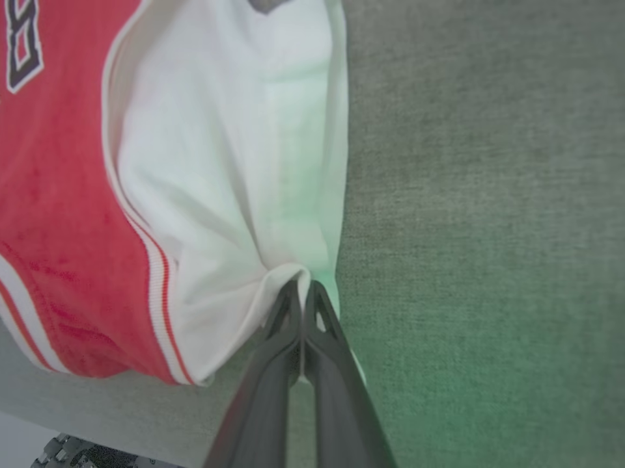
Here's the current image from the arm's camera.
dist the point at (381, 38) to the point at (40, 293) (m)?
It's about 0.175 m.
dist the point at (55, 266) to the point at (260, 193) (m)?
It's about 0.112 m.
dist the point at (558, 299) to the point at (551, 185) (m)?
It's about 0.032 m.
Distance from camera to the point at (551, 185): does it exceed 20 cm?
Nope.
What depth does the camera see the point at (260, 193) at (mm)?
Approximately 101 mm.
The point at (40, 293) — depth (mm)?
I'd estimate 139 mm.
